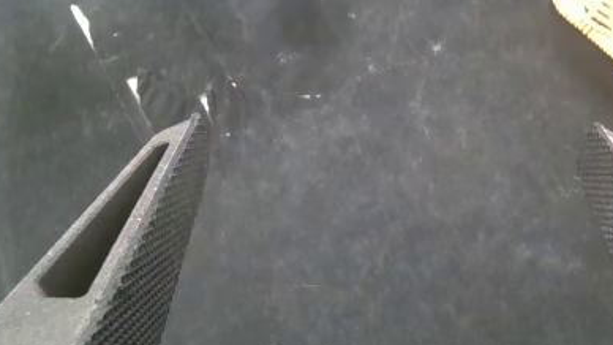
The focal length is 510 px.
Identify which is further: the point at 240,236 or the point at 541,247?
the point at 240,236

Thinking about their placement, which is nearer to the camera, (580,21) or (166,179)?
(166,179)

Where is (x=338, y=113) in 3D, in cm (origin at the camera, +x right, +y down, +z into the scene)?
(1.8, -3.1, 26.9)

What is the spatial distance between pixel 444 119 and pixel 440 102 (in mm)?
11

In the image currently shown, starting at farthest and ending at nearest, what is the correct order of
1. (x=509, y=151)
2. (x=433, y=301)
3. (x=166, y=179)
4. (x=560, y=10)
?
(x=560, y=10), (x=509, y=151), (x=433, y=301), (x=166, y=179)

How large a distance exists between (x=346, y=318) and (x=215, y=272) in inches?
2.57

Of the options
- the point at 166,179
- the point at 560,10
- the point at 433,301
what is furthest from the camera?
the point at 560,10

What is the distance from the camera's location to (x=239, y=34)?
303mm

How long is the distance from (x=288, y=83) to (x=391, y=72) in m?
0.056

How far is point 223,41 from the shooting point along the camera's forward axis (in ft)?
0.993

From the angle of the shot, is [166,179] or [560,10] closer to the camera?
[166,179]

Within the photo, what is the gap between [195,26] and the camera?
0.311 meters

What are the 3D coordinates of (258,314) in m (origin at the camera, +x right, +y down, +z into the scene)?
(-0.021, 0.063, 0.233)

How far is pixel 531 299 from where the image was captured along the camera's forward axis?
0.213 m

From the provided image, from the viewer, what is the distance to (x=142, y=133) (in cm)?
28.4

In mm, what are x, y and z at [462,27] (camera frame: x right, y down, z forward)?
(87, -81, 279)

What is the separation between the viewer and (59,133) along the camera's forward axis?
29.3 cm

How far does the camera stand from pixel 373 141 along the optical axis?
0.850 ft

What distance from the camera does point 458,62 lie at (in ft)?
0.884

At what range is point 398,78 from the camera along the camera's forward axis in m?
0.272

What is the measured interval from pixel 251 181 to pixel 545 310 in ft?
0.488

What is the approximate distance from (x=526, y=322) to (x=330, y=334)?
84 mm

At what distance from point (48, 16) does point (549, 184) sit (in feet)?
1.012
